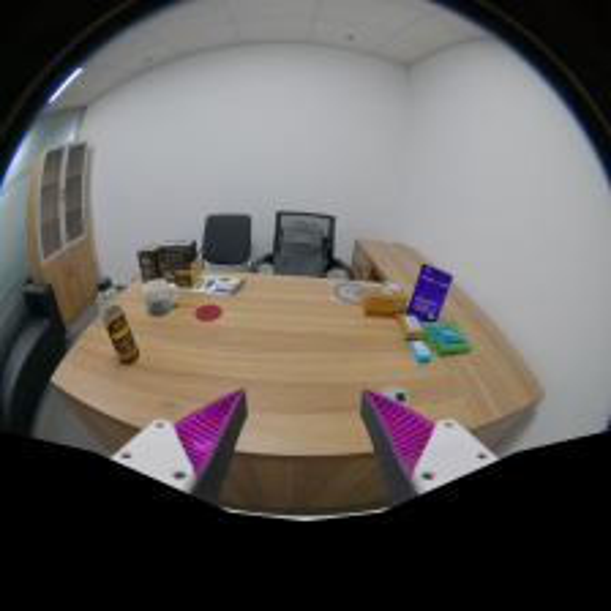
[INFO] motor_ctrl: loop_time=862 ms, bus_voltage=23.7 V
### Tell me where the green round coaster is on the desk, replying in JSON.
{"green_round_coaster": null, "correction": "The round, flat coaster-like item on the desk is red, not green; it lies near the mug."}

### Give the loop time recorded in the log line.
862 ms

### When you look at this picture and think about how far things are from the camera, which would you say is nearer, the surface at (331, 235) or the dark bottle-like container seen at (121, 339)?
the dark bottle-like container seen at (121, 339)

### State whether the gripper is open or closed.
It's open.

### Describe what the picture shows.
A fisheye view of an office with a wooden desk holding a mug, a bottle, boxes and small packages, with chairs behind it and a cabinet to the left.

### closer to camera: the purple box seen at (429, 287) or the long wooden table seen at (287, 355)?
the long wooden table

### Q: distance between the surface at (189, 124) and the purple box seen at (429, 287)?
around 215 centimeters

